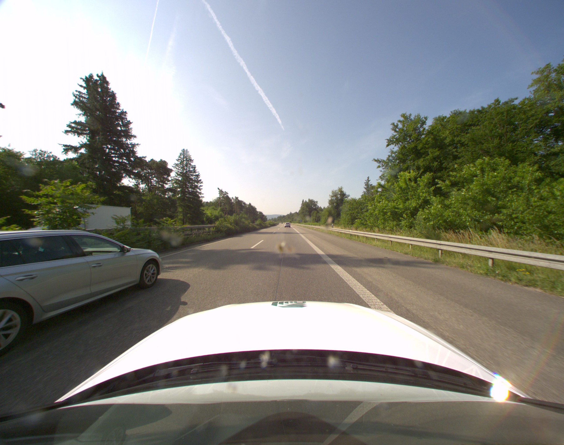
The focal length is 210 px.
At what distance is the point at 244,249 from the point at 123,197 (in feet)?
136

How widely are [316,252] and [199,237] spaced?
417 inches

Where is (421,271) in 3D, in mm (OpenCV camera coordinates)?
(3981, 1468, 6201)

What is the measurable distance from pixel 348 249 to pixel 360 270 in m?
5.24

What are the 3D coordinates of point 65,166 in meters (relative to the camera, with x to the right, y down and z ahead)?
(-32.21, -7.88, 30.83)

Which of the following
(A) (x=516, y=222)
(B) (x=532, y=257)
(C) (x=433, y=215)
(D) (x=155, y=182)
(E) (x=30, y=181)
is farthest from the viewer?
(D) (x=155, y=182)

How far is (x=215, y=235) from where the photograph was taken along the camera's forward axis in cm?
2021

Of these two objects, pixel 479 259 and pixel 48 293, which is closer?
pixel 48 293

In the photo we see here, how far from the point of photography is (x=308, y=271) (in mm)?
6330

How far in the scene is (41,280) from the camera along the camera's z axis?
2859 mm

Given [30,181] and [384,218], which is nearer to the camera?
[384,218]

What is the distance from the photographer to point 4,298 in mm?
2486

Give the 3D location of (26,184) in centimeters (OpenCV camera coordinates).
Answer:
(-3122, -439, 2537)

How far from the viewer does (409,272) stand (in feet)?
20.3

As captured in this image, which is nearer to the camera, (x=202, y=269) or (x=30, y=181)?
(x=202, y=269)

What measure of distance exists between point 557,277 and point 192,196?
77243mm

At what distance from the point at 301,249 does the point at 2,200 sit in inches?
1464

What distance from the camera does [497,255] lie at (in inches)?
231

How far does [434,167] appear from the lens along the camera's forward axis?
24.7 m

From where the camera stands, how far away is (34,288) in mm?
2778

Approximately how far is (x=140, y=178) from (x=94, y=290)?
46.8 meters

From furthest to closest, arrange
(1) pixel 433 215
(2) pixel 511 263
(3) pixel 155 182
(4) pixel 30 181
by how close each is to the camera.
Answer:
(3) pixel 155 182 > (4) pixel 30 181 > (1) pixel 433 215 > (2) pixel 511 263

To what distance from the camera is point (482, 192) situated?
1109 cm
